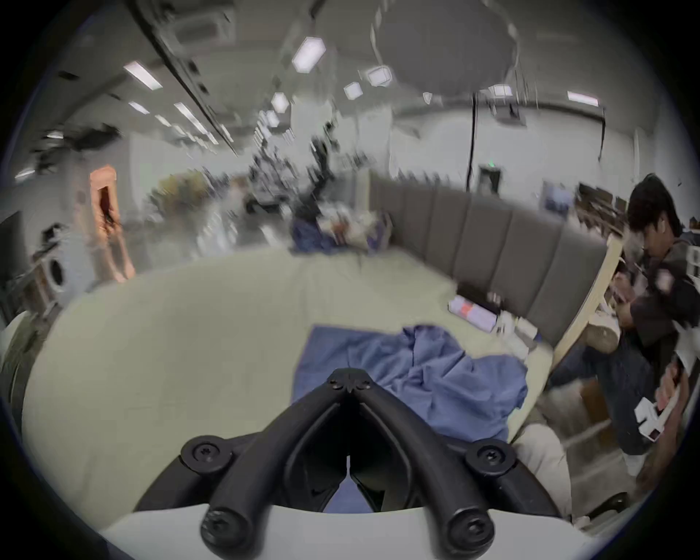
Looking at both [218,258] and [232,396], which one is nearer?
[232,396]

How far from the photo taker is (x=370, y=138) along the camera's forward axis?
255.6cm

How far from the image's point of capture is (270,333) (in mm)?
463

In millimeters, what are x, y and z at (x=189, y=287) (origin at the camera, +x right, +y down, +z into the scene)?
(-589, 24, 610)

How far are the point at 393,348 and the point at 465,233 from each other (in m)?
0.487

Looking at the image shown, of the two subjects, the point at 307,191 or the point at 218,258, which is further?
the point at 307,191

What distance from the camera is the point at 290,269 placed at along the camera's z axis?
0.750 meters

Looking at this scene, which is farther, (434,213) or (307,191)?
(307,191)

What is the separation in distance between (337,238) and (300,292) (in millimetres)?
415

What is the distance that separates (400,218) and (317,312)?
2.040ft

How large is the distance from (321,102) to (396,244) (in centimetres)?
613.3

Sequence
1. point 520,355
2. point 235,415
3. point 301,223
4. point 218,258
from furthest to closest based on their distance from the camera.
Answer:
1. point 301,223
2. point 218,258
3. point 520,355
4. point 235,415

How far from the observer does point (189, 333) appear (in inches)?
16.81

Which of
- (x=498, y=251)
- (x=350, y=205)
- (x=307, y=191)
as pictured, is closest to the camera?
(x=498, y=251)

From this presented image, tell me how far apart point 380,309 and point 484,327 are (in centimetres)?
30.4

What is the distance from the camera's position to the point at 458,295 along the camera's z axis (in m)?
0.626

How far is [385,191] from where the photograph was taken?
0.973 m

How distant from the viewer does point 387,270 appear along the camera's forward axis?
0.761 metres

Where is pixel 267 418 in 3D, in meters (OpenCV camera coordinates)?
(-0.141, 0.233, 0.283)

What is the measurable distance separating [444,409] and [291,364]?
0.999 feet

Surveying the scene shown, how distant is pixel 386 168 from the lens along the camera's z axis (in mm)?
2450

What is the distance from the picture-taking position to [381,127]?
2269 mm

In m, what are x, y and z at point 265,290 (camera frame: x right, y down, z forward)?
(-0.267, 0.030, 0.621)
